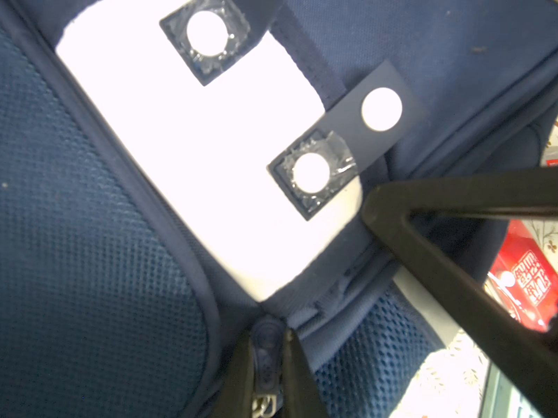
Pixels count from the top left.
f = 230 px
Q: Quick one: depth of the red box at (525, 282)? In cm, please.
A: Somewhere near 22.6 cm.
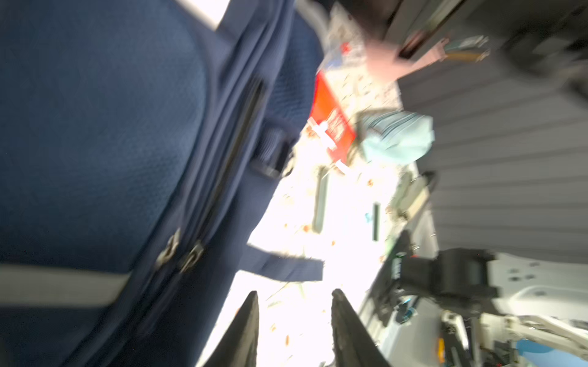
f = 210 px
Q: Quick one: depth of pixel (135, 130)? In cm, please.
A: Somewhere near 7.8 cm.
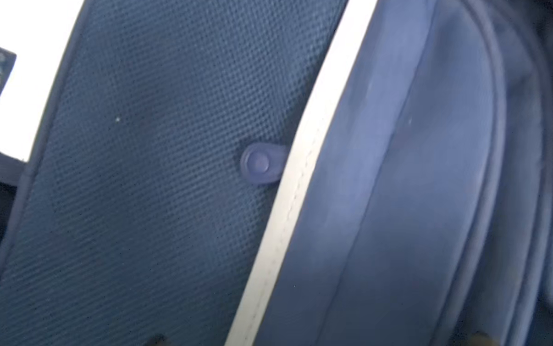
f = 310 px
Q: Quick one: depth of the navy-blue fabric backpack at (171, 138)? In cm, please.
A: Somewhere near 11.5 cm.
